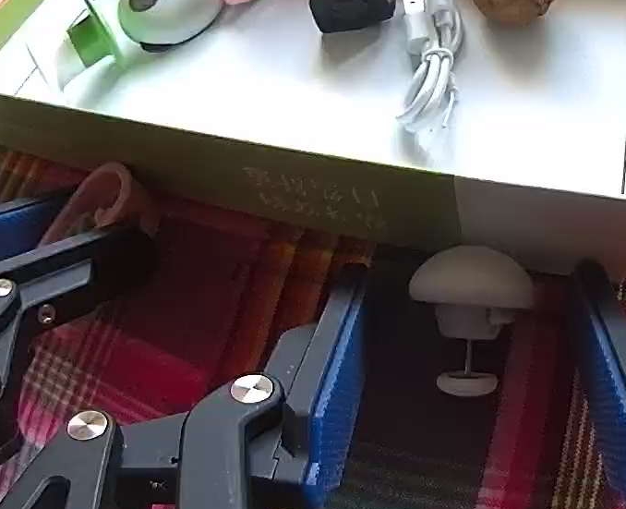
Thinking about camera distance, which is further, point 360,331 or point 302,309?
point 302,309

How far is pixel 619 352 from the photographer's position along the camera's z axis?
0.082 m

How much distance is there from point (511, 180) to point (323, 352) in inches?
1.78

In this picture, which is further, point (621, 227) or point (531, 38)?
point (531, 38)

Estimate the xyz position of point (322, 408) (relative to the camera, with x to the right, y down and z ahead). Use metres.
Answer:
(0.001, 0.023, 0.085)

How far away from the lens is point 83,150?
16.4 cm

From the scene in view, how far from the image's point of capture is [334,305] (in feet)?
0.357

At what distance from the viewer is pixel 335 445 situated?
0.089 meters

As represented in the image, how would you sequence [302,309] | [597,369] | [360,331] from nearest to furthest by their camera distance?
[597,369] < [360,331] < [302,309]

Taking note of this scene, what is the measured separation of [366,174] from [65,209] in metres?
0.095

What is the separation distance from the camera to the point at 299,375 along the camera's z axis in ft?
0.301

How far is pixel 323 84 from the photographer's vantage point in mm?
172

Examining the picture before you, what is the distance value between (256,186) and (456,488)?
8.1 centimetres

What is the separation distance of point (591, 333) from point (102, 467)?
0.083m

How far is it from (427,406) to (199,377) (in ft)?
0.184

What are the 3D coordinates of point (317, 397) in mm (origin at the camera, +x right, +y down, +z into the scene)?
(0, 22, 86)

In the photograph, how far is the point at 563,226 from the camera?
0.335ft

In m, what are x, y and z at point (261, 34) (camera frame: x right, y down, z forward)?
(-0.021, -0.076, 0.192)

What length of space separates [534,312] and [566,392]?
0.067 feet

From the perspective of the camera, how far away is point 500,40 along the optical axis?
0.161 metres

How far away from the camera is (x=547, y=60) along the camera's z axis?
5.96 inches

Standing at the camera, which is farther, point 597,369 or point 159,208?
point 159,208

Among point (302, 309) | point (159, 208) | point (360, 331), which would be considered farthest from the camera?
point (159, 208)
